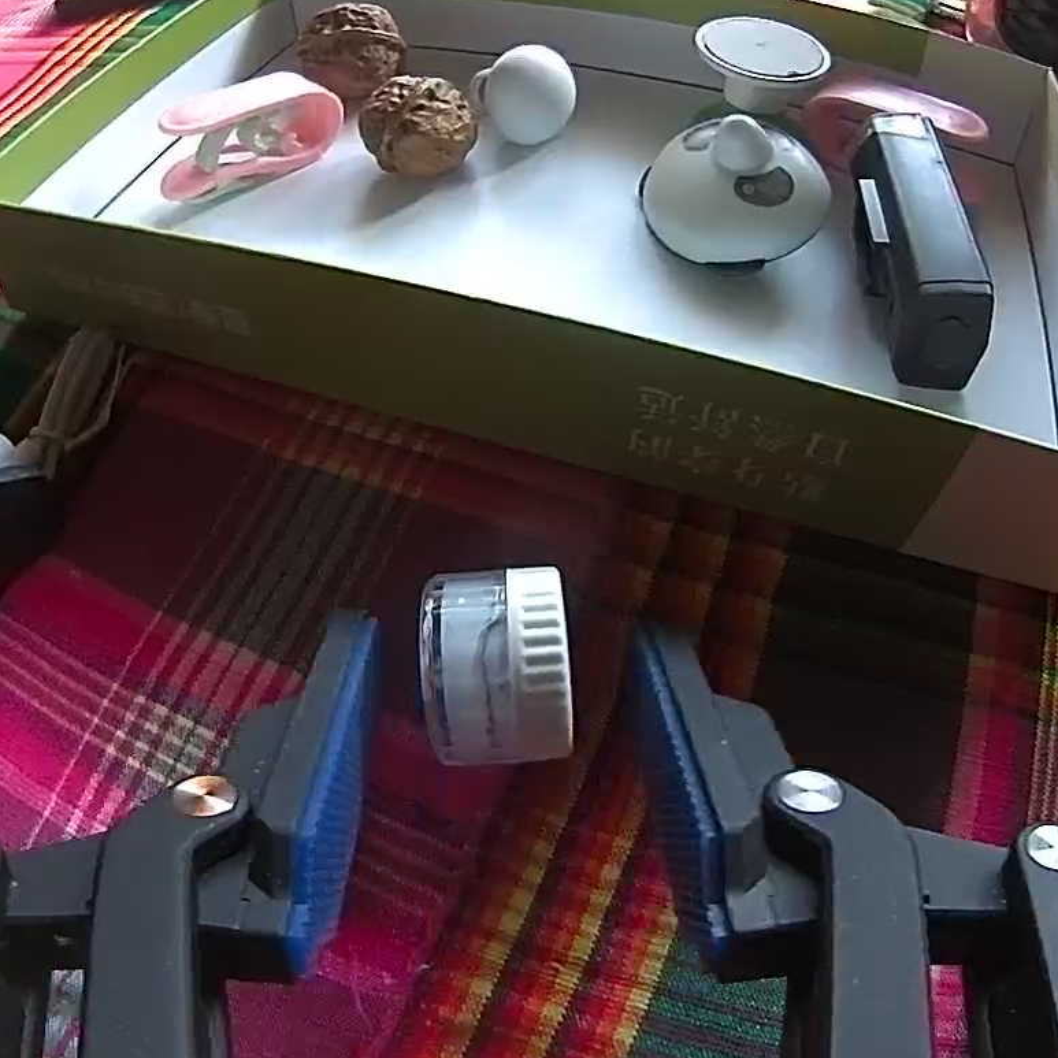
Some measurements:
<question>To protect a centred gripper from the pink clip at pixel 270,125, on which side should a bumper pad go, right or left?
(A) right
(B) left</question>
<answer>B</answer>
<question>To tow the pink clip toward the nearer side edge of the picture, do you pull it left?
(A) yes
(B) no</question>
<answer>A</answer>
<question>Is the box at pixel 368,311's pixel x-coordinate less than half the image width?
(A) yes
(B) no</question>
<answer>A</answer>
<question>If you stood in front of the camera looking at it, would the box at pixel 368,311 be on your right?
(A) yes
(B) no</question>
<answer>A</answer>
